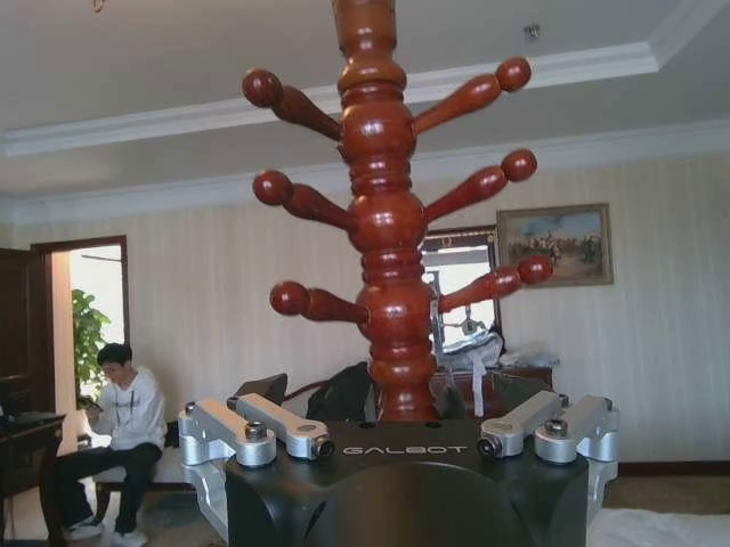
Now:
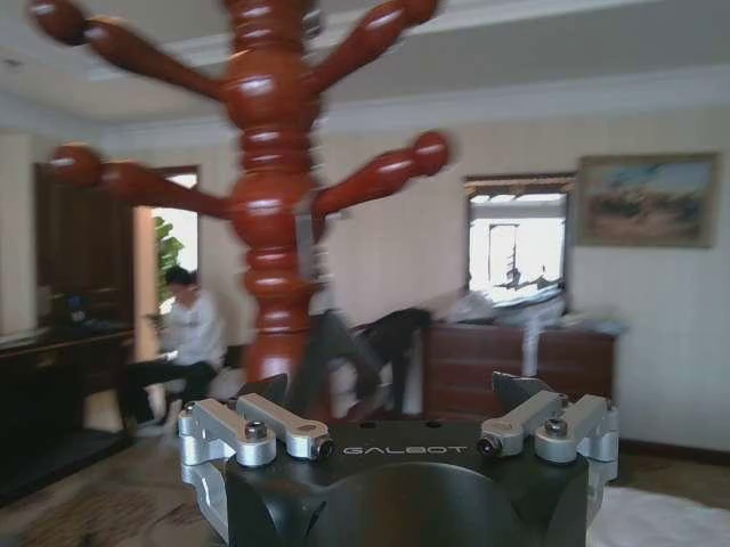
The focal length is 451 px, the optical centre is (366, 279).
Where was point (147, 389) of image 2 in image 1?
[82, 481]
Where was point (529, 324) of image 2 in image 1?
[475, 366]
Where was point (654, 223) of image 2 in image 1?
[565, 266]
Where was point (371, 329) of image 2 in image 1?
[326, 386]
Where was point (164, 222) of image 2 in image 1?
[84, 295]
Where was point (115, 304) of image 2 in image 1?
[30, 391]
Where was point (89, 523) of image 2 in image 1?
out of view
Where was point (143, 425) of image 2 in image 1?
[73, 528]
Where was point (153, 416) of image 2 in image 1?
[90, 511]
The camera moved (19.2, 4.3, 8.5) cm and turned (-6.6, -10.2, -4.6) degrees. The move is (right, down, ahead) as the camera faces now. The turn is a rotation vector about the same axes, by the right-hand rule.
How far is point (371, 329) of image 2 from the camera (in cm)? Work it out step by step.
Same point in image 1: (326, 386)
Lens distortion: small
With the camera's turn undone = (326, 386) rotated by (6.6, 10.2, 4.6) degrees = (400, 332)
Shift in x = 400 - 371 = 29 px
Pixels from centre = 400 - 366 = 34 px
Depth = (focal length * move right - pixels from centre * move ahead) / shift = (451 * 19.2 - 34 * 8.5) / 29 = (8659.2 - 289) / 29 = 8370.2 / 29 = 288.6 cm
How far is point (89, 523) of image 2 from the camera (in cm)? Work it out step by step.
Same point in image 1: out of view, so can't triangulate
Estimated depth: about 216.6 cm
